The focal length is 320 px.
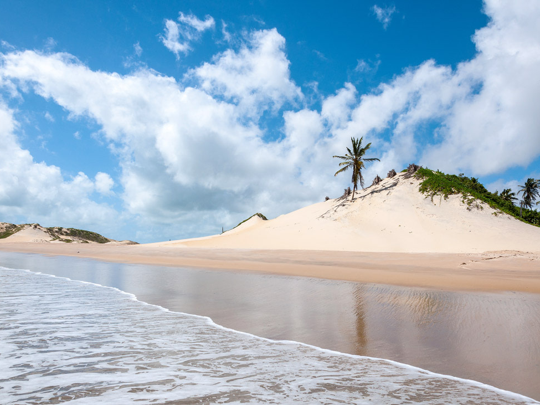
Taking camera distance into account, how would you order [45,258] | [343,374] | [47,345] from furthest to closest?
[45,258]
[47,345]
[343,374]

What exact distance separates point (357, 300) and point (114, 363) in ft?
17.2

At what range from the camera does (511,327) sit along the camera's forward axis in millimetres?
4790

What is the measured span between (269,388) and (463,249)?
24.3 m

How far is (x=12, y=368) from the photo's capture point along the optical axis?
345 cm

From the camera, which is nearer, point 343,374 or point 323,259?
point 343,374

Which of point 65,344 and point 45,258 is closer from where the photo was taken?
point 65,344

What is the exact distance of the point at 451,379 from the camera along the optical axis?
3077mm

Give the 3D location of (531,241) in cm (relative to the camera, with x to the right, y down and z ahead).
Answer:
(1954, 292, 2351)

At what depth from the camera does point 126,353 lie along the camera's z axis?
12.8 feet

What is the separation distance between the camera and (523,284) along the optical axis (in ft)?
28.8

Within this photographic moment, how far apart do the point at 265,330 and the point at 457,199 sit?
106 ft

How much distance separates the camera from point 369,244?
84.2 feet

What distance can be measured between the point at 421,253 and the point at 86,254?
2682 cm

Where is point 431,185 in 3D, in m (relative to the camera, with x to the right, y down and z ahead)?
(17.01, -1.72, 33.34)

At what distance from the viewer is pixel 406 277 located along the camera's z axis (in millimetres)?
10755

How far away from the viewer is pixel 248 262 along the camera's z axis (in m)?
18.1

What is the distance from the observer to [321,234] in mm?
30004

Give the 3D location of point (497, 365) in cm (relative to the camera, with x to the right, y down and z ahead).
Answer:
(244, 176, 338)

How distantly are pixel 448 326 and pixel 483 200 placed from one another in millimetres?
31403

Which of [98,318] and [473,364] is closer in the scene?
[473,364]

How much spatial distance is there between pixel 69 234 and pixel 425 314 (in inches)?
3023

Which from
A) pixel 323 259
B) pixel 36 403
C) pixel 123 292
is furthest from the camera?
pixel 323 259
